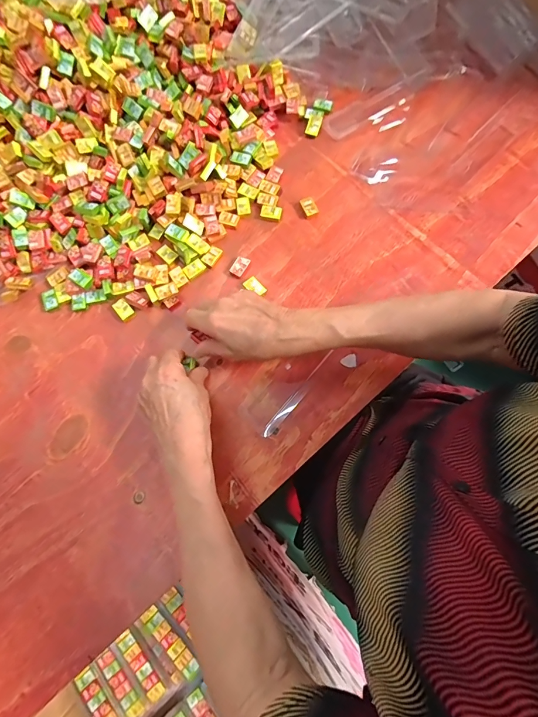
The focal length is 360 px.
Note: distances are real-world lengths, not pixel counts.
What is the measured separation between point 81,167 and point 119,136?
7.0 centimetres

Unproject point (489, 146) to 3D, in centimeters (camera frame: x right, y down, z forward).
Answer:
(29.9, -28.8, 48.6)

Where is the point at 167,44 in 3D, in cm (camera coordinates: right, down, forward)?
(-14.2, -43.9, 49.8)

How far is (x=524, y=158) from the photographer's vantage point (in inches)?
19.12

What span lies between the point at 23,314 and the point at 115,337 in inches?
4.82

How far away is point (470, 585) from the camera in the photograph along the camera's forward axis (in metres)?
0.219

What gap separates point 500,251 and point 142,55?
540 millimetres

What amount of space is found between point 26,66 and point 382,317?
52.8 cm

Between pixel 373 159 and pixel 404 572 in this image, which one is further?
pixel 373 159

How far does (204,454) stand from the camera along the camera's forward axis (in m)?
0.318

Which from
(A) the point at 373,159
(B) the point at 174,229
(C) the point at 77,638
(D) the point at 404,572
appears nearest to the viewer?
(D) the point at 404,572

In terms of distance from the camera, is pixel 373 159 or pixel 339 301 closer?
pixel 339 301

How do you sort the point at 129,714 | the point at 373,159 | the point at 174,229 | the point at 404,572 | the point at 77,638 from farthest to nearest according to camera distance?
the point at 129,714, the point at 373,159, the point at 174,229, the point at 77,638, the point at 404,572

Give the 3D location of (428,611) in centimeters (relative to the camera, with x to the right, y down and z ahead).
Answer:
(9.9, 15.7, 22.2)

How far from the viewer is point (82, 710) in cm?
55.0

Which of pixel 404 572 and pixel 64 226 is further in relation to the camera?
pixel 64 226

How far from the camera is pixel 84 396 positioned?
1.337 ft

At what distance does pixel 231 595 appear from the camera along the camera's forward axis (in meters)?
0.277

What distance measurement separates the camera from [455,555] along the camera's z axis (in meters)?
0.239

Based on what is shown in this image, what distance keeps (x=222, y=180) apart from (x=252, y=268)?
122 millimetres

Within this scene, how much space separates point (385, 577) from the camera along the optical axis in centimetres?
26.2

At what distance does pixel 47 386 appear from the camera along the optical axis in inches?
16.28

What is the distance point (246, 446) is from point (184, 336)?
0.144 m
